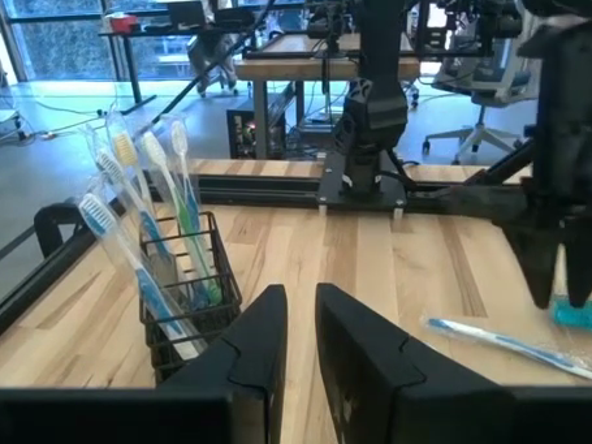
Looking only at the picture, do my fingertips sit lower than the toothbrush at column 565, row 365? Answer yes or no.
No.

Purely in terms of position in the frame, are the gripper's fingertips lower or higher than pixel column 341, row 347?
Higher.

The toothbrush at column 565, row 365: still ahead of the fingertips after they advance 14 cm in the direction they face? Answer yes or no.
Yes.

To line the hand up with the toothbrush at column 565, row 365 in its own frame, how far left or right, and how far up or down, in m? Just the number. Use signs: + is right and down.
0.248, 0.180

